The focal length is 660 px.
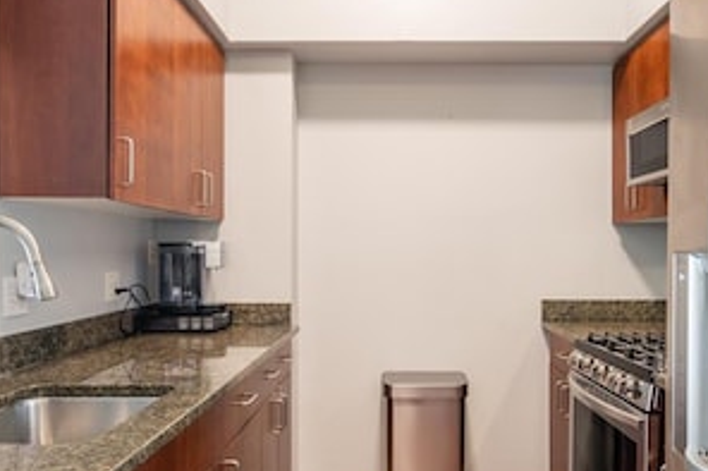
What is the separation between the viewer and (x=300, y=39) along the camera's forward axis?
3.09 meters

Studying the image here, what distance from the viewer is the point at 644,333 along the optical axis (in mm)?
2850

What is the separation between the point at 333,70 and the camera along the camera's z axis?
3512 mm

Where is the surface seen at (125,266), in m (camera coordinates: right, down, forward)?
(-0.96, 0.13, 2.90)

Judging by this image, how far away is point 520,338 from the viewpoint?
3430 mm

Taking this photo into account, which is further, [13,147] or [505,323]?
[505,323]

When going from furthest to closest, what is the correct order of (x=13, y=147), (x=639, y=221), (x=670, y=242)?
(x=639, y=221), (x=13, y=147), (x=670, y=242)

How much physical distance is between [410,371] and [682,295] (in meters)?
2.32

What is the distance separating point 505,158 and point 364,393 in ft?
4.72

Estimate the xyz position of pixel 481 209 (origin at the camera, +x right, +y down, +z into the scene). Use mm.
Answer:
(685, -139, 3466)

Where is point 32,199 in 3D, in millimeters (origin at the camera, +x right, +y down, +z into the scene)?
(-947, -106, 2044)

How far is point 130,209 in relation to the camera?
2596mm

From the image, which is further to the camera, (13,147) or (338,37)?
(338,37)

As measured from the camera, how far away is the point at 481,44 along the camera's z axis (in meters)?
3.05

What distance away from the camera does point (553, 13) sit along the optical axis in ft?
9.80

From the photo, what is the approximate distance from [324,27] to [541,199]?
1.41 m

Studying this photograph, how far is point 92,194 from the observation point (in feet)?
6.44

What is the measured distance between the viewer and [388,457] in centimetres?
316

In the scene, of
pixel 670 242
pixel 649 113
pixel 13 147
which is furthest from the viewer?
pixel 649 113

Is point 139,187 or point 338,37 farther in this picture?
point 338,37

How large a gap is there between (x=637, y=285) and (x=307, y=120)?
1928 millimetres

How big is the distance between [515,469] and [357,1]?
246 centimetres

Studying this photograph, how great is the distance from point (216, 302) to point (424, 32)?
1.60 metres
